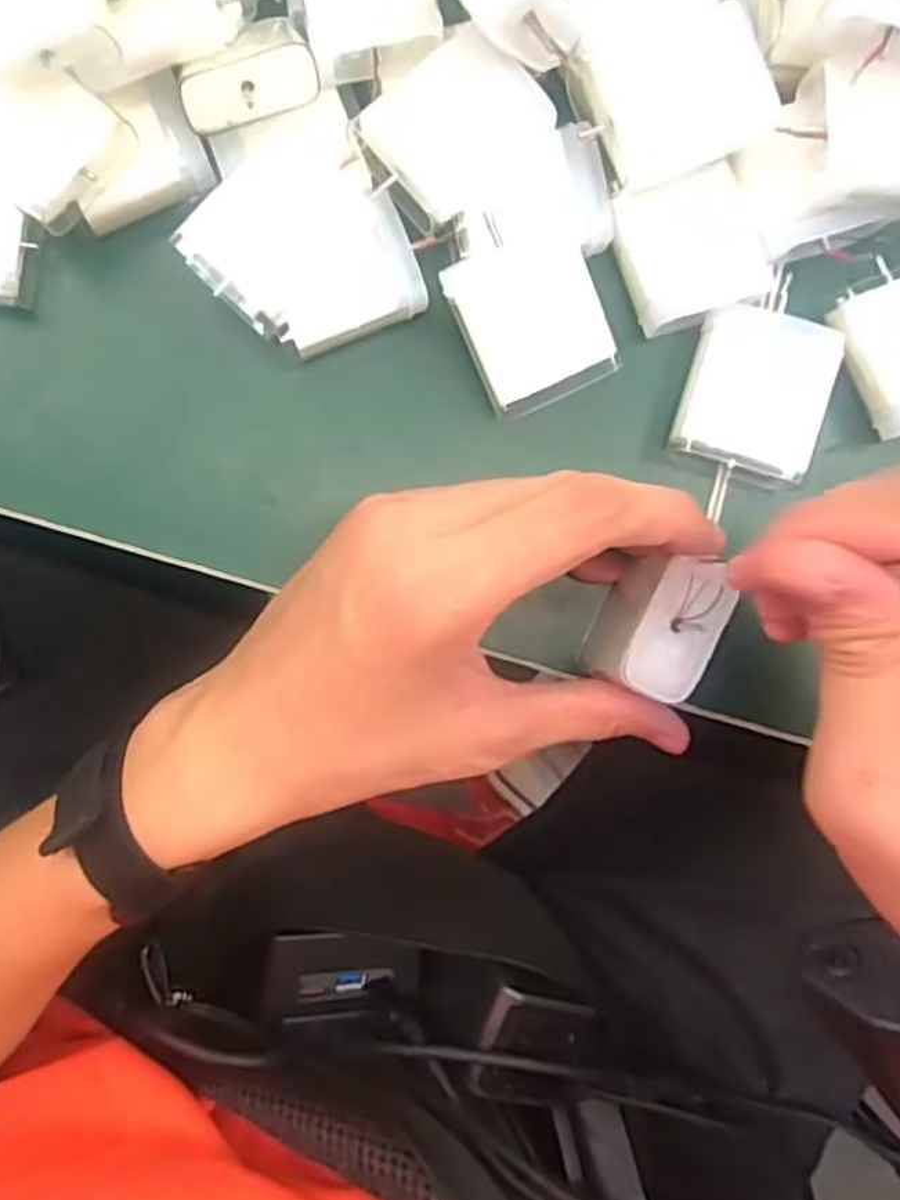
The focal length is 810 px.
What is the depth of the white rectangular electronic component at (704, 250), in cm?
26.7
